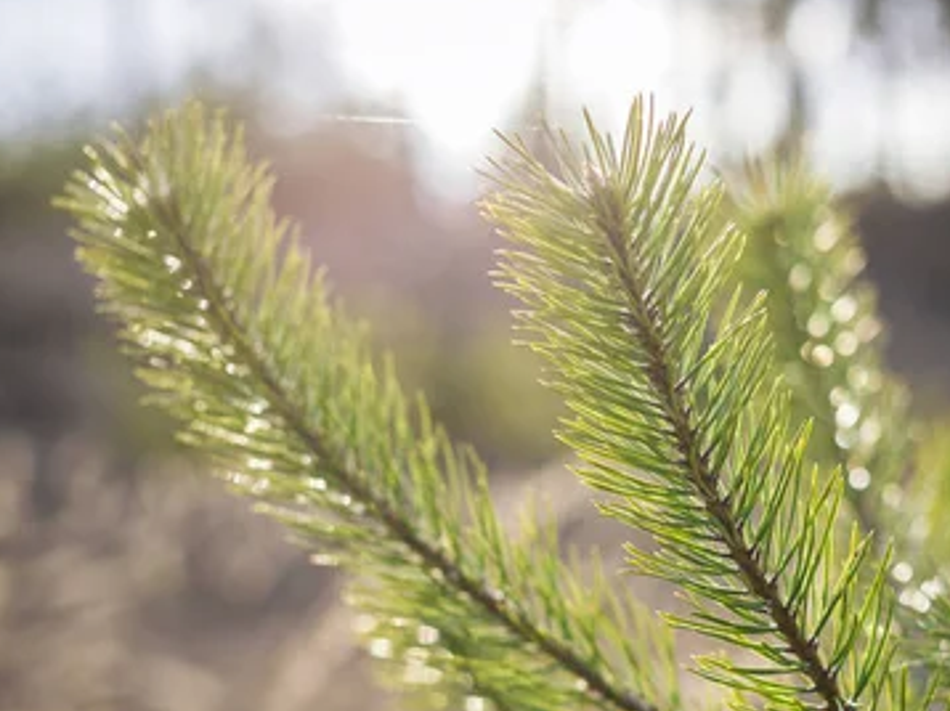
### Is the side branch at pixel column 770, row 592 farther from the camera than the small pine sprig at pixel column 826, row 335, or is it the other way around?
I think the small pine sprig.

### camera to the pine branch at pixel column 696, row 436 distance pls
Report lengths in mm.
Somewhere near 383 mm.

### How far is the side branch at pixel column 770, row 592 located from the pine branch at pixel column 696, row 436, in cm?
Straight line: 4.1 cm.

